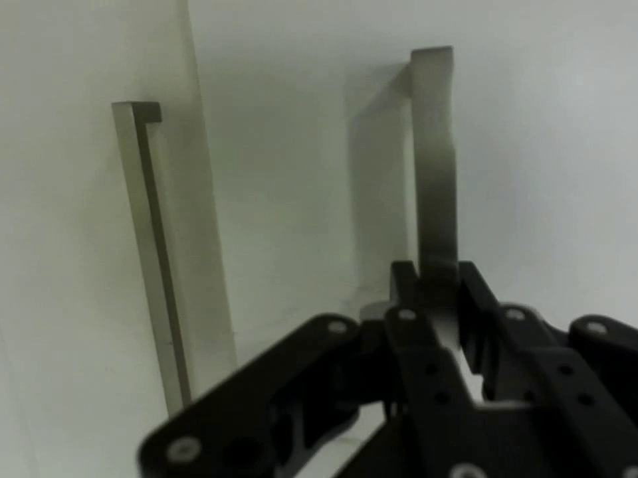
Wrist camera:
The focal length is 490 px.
### Point (207, 180) is further than point (535, 384) by how much? (in inches)
8.9 inches.

### Point (36, 299) is further than point (235, 388) by how much? (in inches)
10.5 inches.

### Point (191, 247) is further than point (605, 147) by how much? (in inches)
6.6 inches.

### How far from the camera would you say point (350, 177) is? (in inches)
Approximately 7.1 inches.

### how far away is point (535, 384) from point (191, 247)
(in inches)
I'd say 10.8 inches.

### I need the actual distance from point (207, 180) to point (235, 388), not the on-screen one. (in inches)
Estimated: 9.3 inches.

